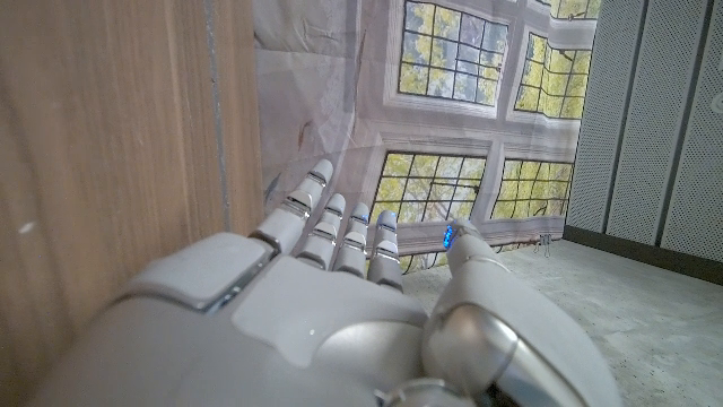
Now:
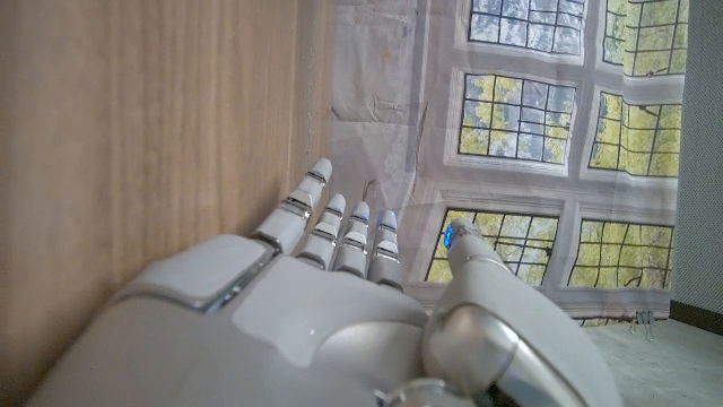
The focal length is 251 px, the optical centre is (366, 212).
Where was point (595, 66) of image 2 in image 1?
[527, 4]
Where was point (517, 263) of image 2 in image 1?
[450, 201]
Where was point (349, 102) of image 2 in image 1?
[275, 26]
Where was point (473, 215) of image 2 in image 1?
[412, 157]
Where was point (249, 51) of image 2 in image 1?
out of view
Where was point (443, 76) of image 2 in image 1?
[381, 1]
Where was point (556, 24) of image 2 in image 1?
out of view
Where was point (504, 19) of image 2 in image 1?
out of view
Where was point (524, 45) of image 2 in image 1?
out of view
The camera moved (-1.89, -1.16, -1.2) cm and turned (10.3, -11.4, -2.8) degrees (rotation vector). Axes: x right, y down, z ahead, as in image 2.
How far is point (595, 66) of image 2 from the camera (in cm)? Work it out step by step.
Match in image 1: (527, 4)
Lens distortion: small, but non-square pixels can throw off triangulation
Estimated depth ≈ 58.6 cm
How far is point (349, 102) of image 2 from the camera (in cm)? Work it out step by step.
Match in image 1: (275, 26)
Lens distortion: small, but non-square pixels can throw off triangulation
Estimated depth ≈ 56.1 cm
